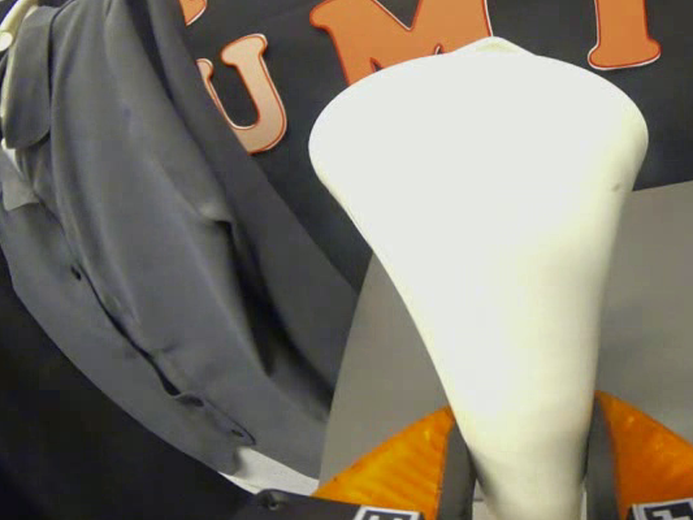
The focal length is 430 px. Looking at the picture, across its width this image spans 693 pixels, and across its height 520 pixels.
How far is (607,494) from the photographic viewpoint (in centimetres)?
7.0

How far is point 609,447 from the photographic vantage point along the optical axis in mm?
89

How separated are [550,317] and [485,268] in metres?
0.02

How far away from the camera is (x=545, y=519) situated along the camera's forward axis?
4.03 inches

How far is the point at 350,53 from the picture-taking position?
2.754 ft

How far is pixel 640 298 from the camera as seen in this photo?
27.3 centimetres

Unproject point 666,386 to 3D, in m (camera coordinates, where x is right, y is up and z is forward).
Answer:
(0.197, -0.104, 0.209)

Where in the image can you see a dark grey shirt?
[126,239]

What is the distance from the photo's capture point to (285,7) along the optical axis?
79.4cm

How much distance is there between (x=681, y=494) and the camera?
0.06 metres

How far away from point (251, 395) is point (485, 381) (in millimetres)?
369

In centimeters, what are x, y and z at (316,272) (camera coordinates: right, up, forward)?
(-2.8, -1.3, 39.3)

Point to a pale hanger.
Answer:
(11, 21)

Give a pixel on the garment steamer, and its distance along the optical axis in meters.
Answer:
(485, 265), 0.101 meters

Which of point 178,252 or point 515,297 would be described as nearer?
point 515,297

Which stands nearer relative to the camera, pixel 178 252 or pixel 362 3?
pixel 178 252

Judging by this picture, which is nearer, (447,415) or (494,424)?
(494,424)

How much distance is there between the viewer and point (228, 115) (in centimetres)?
103.4

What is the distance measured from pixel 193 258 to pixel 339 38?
28.87 inches

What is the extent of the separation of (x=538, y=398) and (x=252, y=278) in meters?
0.28
